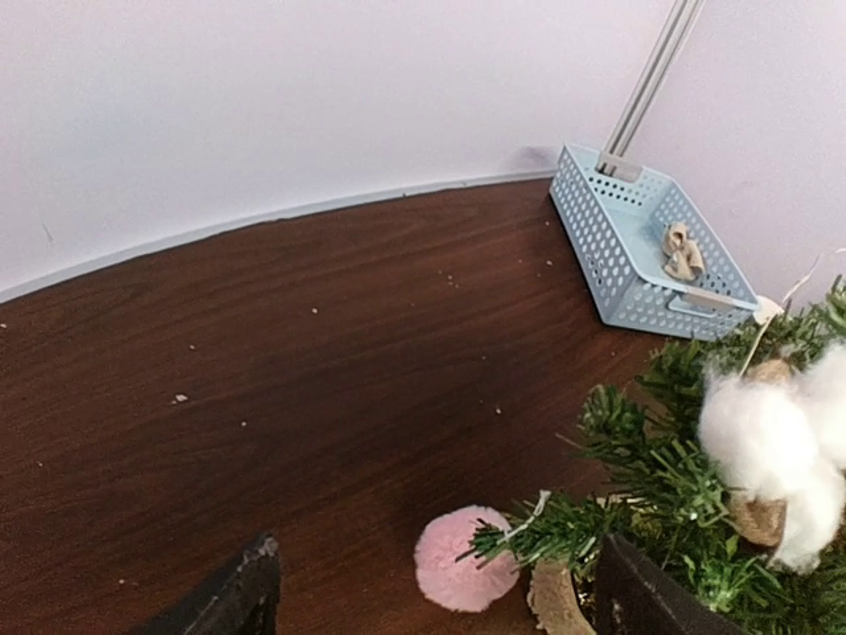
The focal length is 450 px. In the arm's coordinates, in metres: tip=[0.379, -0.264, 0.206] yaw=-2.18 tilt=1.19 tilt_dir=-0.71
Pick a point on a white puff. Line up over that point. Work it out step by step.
White puff: at (756, 433)
Going straight down, the gripper lands at: (367, 626)
Gap right in the picture: about 0.073 m
Gap up in the picture: about 0.018 m
Picture right, in the arm's axes = (cos(yaw), sin(yaw)) = (cos(-2.18), sin(-2.18)) = (-0.572, -0.820)
Picture up, in the arm's axes = (-sin(yaw), cos(yaw)) = (0.820, -0.572)
Move = gap right * picture right + gap up * picture up = 0.073 * (-0.572, -0.820) + 0.018 * (0.820, -0.572) = (-0.027, -0.070) m
New position = tip + move = (0.379, -0.264) + (-0.027, -0.070) = (0.352, -0.334) m
Length of the move = sqrt((-0.027)^2 + (-0.070)^2) = 0.075 m
Lined up already (within 0.02 m)? 0.075 >= 0.02, so no
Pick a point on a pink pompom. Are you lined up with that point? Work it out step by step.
Pink pompom: at (465, 588)
Going straight down, the gripper lands at: (367, 626)
Gap right in the picture: about 0.063 m
Gap up in the picture: about 0.029 m
Picture right, in the arm's axes = (cos(yaw), sin(yaw)) = (cos(-2.18), sin(-2.18)) = (-0.572, -0.820)
Picture up, in the arm's axes = (-sin(yaw), cos(yaw)) = (0.820, -0.572)
Move = gap right * picture right + gap up * picture up = 0.063 * (-0.572, -0.820) + 0.029 * (0.820, -0.572) = (-0.012, -0.068) m
New position = tip + move = (0.379, -0.264) + (-0.012, -0.068) = (0.367, -0.332) m
Length of the move = sqrt((-0.012)^2 + (-0.068)^2) = 0.069 m
Lined up (within 0.02 m)? 0.069 >= 0.02, so no
